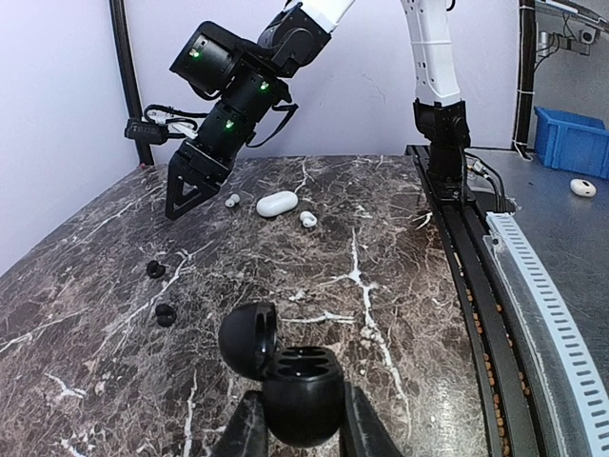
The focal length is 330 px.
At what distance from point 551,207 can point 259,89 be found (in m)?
0.492

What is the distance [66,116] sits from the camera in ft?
1.911

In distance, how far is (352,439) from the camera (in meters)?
0.067

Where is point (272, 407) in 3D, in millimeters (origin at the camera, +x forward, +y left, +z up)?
(77, 6, -47)

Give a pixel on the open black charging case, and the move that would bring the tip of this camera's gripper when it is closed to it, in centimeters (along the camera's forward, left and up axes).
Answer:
(303, 386), offset (-1.6, 0.1, 1.5)

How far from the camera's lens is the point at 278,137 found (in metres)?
0.794

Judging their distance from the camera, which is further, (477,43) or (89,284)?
(477,43)

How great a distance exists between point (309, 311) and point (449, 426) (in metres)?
0.171

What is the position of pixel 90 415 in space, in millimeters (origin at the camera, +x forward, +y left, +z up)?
(215, 181, -163)

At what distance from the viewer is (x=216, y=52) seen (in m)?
0.300

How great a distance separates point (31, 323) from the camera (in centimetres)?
31.4

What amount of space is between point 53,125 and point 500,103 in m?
1.031

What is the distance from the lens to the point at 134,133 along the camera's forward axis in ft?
1.136

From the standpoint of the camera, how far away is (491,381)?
0.220 m

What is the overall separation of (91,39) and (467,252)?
3.016 ft

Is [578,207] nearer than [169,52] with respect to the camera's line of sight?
Yes

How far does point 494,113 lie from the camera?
2.158ft
